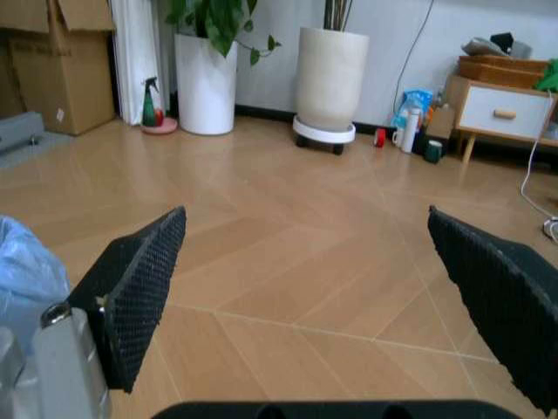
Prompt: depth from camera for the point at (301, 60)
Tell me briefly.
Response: Looking through the camera, the point at (301, 60) is about 163.8 cm away.

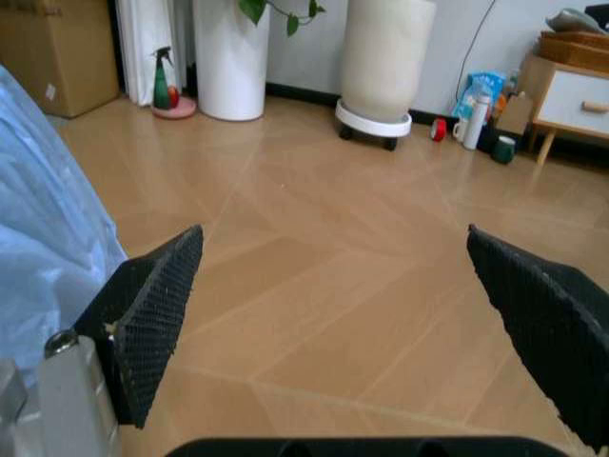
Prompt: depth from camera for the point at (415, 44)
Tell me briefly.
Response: Looking through the camera, the point at (415, 44) is about 135.4 cm away.

